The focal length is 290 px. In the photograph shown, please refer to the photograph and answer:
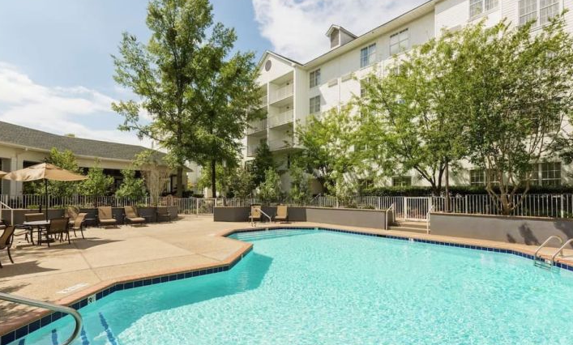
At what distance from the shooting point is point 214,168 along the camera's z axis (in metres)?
26.1

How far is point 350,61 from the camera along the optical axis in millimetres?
24029

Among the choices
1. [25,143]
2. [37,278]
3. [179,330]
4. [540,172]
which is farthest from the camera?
[25,143]

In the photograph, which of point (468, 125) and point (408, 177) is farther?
point (408, 177)

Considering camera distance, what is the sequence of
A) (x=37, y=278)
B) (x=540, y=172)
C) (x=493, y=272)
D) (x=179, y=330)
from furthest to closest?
(x=540, y=172), (x=493, y=272), (x=37, y=278), (x=179, y=330)

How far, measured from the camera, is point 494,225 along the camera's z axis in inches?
427

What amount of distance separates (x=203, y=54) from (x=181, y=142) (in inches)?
290

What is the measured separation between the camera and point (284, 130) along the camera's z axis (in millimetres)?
29488

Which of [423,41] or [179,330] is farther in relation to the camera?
[423,41]

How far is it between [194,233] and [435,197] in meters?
11.2

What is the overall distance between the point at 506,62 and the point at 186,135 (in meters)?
20.0

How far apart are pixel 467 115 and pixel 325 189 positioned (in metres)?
15.1

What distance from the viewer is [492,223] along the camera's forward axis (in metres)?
10.9

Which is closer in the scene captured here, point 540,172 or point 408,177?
point 540,172

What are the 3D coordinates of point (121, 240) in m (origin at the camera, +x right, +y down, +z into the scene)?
(-5.86, 2.40, 10.30)

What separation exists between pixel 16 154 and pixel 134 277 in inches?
743

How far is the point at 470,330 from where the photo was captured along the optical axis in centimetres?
465

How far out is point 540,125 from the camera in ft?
34.3

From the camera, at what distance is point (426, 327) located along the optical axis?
4733 mm

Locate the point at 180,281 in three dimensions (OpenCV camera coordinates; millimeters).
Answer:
(-2305, 2366, 6295)

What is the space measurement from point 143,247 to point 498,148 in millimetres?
12860

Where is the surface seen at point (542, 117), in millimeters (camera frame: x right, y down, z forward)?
(8950, -1911, 10138)

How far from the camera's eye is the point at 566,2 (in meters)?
13.8
